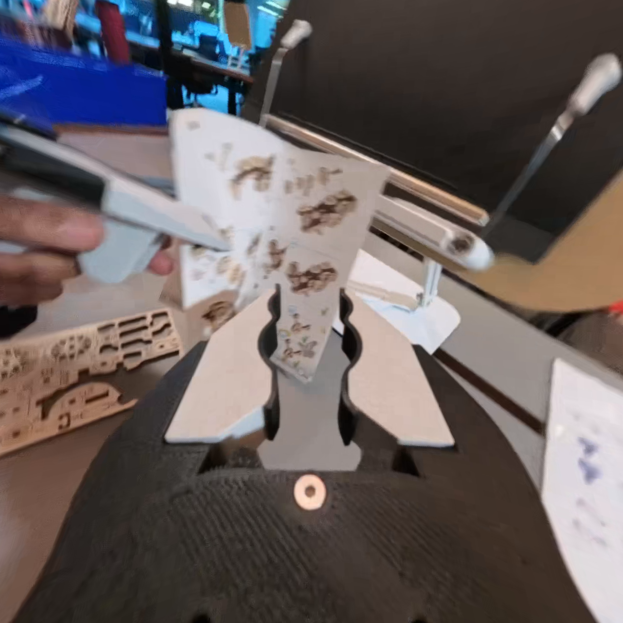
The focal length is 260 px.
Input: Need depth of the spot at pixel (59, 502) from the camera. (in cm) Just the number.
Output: 14
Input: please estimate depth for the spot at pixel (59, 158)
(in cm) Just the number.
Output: 11
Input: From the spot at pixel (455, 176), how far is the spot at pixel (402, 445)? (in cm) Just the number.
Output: 16
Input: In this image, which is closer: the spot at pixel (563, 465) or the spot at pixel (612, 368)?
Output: spot at pixel (563, 465)
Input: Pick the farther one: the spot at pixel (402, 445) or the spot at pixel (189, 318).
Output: spot at pixel (189, 318)
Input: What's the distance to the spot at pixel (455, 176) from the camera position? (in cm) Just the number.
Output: 16
